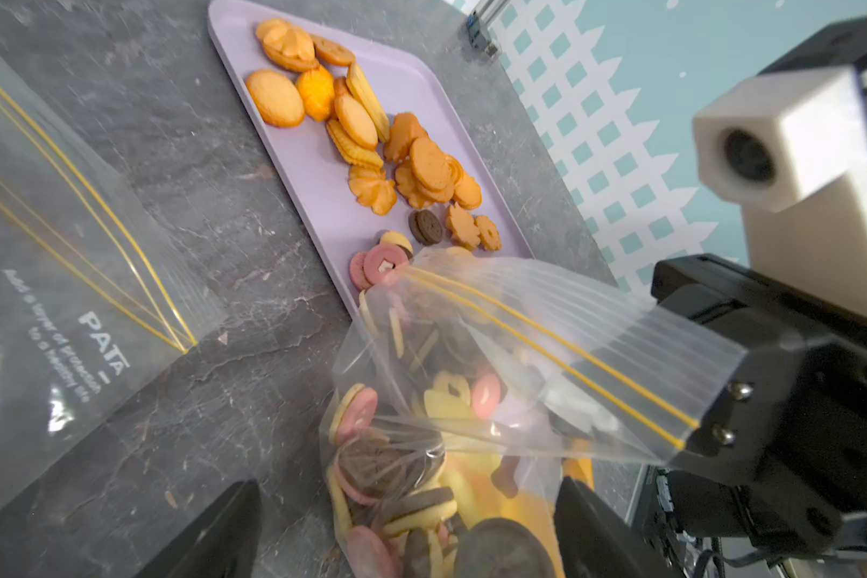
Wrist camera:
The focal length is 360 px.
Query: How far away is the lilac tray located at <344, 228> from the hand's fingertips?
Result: 191 millimetres
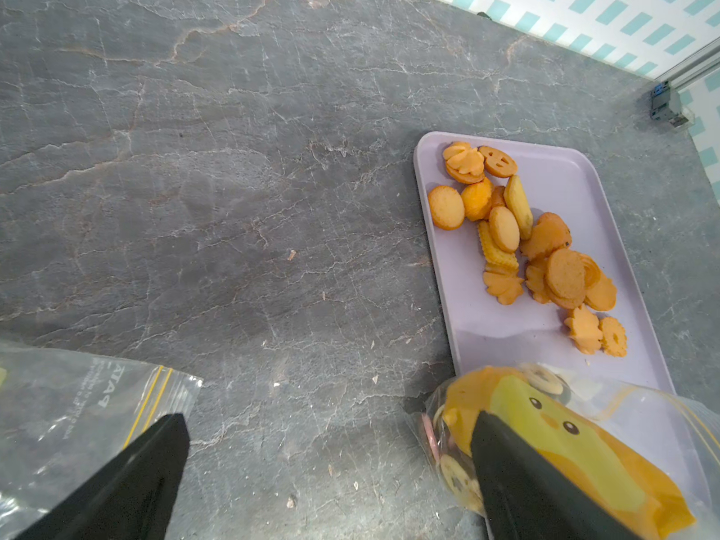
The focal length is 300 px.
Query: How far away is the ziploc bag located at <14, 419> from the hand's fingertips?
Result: 186 millimetres
